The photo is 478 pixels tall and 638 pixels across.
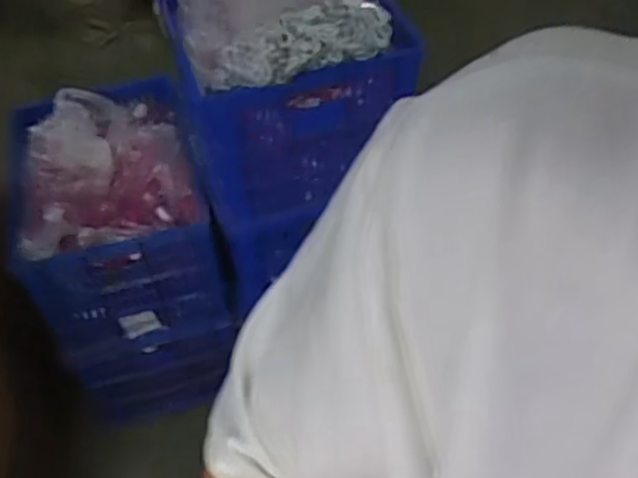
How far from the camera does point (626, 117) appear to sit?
19.5cm

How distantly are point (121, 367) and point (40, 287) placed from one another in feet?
0.883

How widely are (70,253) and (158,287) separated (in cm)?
17.6

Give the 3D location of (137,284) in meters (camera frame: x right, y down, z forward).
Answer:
(-0.332, 0.084, 1.275)

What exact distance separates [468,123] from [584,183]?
3.9 centimetres

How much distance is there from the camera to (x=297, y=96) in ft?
3.448

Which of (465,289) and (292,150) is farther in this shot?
(292,150)

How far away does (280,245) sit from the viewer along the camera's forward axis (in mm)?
1257

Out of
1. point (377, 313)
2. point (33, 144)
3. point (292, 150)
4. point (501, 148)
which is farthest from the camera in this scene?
point (33, 144)

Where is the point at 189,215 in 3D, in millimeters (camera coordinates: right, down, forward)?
(-234, -43, 1267)

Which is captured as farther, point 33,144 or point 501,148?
point 33,144

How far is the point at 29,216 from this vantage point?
1.266 metres

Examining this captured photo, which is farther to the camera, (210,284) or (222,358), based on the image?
(222,358)

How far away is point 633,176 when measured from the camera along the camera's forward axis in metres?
0.190

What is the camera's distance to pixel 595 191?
192 mm

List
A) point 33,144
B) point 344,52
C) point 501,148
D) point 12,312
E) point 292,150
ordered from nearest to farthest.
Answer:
point 501,148, point 344,52, point 292,150, point 12,312, point 33,144

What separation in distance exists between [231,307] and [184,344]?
13.8cm

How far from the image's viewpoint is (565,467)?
211mm

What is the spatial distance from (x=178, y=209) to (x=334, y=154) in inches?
12.65

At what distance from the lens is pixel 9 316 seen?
1.249 m

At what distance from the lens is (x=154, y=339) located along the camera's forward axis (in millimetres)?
1385

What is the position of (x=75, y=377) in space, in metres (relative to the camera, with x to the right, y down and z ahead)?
(-0.488, 0.277, 1.398)

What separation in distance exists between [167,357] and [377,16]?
0.791 metres
